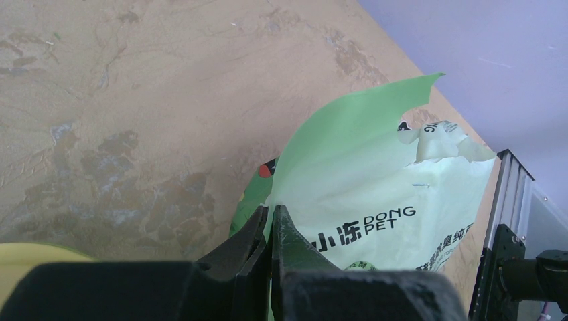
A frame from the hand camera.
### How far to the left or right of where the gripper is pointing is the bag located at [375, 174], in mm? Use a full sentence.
The off-center distance of the bag located at [375, 174] from the gripper centerline is 56 mm to the right.

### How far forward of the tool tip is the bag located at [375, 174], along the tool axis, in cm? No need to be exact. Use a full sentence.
For the fingertips to be even with the bag located at [375, 174], the arm must advance 2 cm.

